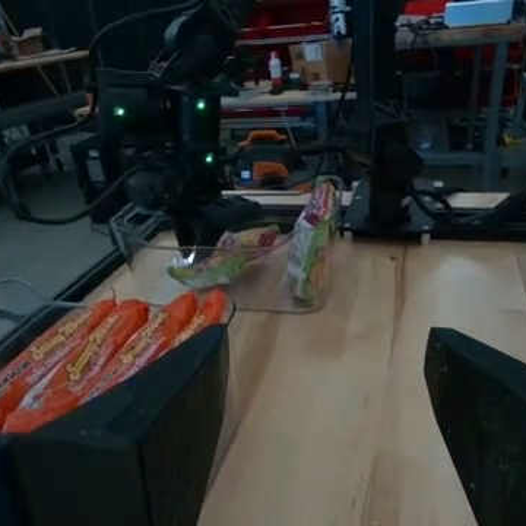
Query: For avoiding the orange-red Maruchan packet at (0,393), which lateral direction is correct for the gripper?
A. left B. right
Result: B.
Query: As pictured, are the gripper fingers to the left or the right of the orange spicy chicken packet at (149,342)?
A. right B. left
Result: A.
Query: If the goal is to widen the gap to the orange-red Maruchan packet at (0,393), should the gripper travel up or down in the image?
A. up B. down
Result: A.
